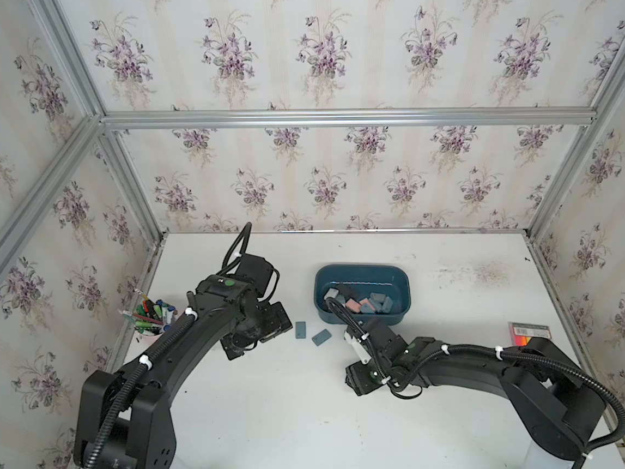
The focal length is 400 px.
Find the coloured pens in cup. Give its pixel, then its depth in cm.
(147, 314), 89.8 cm
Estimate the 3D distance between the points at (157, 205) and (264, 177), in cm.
33.1
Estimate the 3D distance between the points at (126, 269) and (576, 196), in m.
1.243
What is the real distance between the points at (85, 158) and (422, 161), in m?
0.818
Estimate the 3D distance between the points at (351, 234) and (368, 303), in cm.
28.7
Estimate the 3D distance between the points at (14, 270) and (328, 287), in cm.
66.1
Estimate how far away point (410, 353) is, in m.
0.687
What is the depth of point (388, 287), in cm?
107.6
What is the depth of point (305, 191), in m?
1.156
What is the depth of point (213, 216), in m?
1.203
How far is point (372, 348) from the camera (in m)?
0.722
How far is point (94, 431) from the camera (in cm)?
43.6
